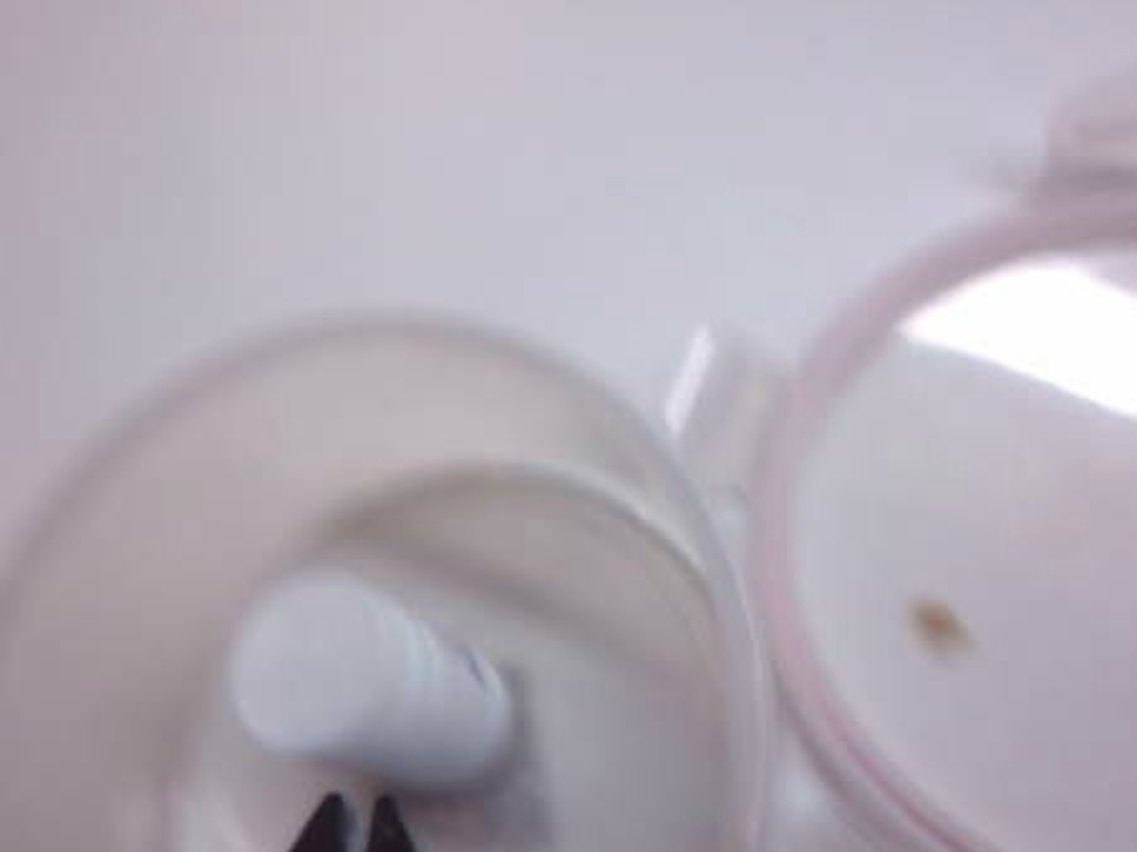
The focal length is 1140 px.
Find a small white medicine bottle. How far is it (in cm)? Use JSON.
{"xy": [364, 681], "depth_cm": 19.9}
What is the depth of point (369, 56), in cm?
36.9
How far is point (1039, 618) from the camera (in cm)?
22.5
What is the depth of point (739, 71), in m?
0.310
